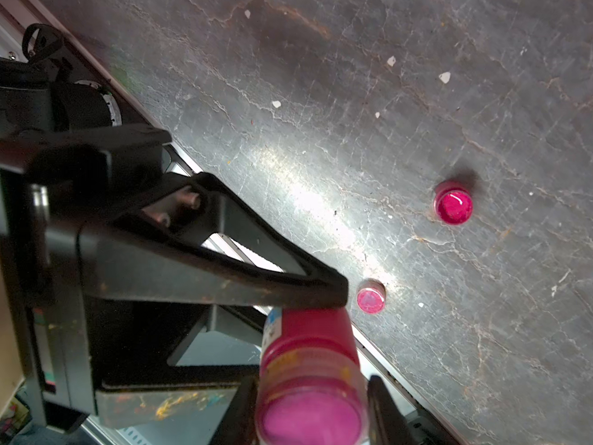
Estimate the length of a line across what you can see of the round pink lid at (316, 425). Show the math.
Physical span ~ 2.9 cm
Edges: (259, 425), (362, 425)
Apparent span = 362 - 259 = 103 px
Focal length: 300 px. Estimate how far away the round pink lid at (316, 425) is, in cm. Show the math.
Depth = focal length * physical span / apparent span = 300 * 2.9 / 103 = 8.4 cm
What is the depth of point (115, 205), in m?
0.091
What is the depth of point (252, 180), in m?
0.340
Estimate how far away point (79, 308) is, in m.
0.087
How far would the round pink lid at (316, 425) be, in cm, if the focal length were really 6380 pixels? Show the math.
Depth = focal length * physical span / apparent span = 6380 * 2.9 / 103 = 179.6 cm
